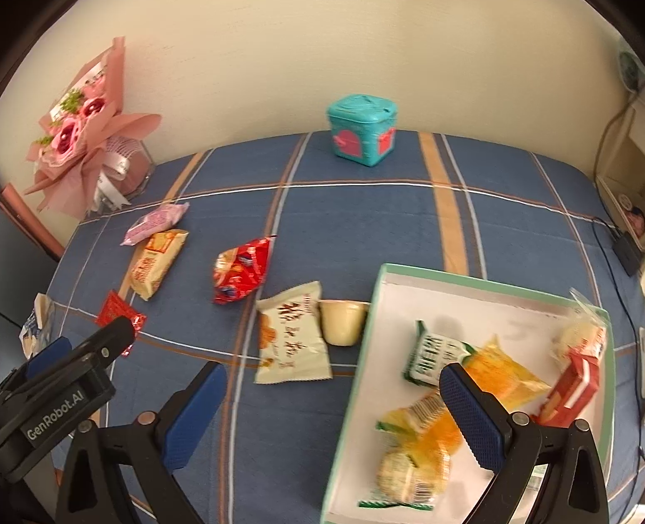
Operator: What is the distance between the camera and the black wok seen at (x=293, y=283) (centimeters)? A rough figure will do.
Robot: I don't see any black wok in this image.
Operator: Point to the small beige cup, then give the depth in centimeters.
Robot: (x=342, y=322), 20 centimetres
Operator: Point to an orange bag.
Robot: (x=500, y=376)
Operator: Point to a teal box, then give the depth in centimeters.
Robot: (x=362, y=128), 29 centimetres
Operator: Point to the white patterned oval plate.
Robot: I don't see the white patterned oval plate anywhere in the frame.
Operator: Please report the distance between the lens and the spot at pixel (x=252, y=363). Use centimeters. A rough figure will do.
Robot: The spot at pixel (x=252, y=363) sits about 22 centimetres away.
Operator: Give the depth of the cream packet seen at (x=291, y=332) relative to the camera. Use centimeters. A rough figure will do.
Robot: Approximately 21 centimetres.
